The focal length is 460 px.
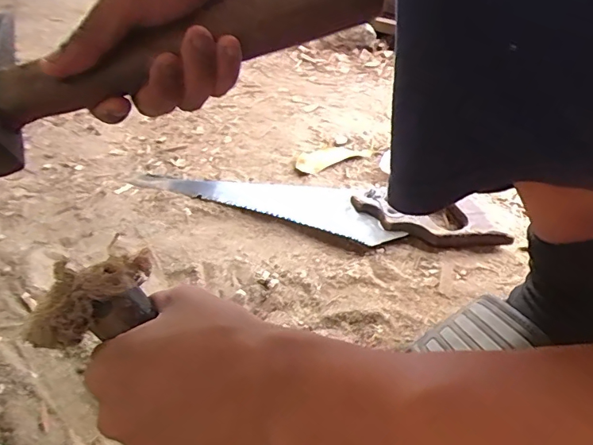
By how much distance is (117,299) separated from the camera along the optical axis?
220 mm

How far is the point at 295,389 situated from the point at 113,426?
8.6 cm

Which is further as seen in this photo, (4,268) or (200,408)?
(4,268)

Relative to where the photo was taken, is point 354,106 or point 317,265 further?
point 354,106

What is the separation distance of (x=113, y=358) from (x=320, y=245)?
342 mm

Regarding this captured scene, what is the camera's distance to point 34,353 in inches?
16.68

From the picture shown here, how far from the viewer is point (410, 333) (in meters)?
0.415

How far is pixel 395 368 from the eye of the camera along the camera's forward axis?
0.173m

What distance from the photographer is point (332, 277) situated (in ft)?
1.573

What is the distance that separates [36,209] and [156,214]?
16.2 centimetres

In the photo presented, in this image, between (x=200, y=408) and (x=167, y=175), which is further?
(x=167, y=175)

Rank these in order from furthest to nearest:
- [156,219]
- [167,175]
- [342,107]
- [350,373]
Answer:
1. [342,107]
2. [167,175]
3. [156,219]
4. [350,373]

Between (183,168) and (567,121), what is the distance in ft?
1.726

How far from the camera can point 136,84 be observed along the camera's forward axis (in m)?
0.249

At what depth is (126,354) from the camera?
0.664 feet

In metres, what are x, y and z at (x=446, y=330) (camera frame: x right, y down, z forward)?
(0.118, 0.085, 0.361)

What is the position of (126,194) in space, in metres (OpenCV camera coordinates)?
(-0.227, -0.038, 0.611)

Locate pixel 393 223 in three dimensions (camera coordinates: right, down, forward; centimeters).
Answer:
(10.7, 0.1, 50.7)

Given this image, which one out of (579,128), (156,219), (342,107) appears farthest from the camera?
(342,107)

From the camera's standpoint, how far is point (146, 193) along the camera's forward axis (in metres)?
0.614

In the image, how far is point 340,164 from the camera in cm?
63.0

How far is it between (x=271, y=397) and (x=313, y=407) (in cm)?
1.8

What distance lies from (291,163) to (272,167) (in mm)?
29
